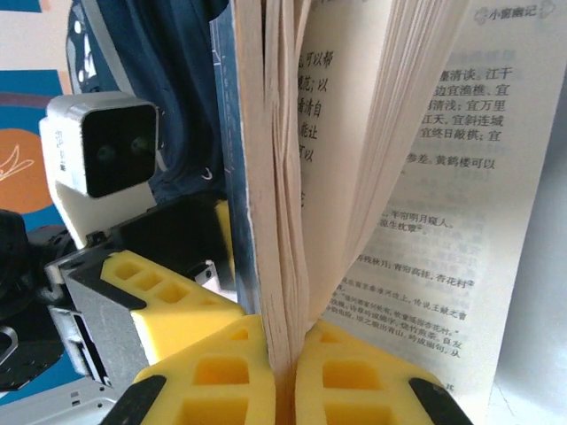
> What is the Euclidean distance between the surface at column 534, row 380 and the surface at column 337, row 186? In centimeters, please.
14.0 cm
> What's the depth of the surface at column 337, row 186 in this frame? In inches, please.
3.5 in
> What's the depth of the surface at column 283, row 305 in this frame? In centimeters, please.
7.7 cm
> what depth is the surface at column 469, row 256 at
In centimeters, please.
16.3 cm
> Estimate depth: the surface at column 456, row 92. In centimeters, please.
15.0 cm
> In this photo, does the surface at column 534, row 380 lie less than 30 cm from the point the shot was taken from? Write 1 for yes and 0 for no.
1
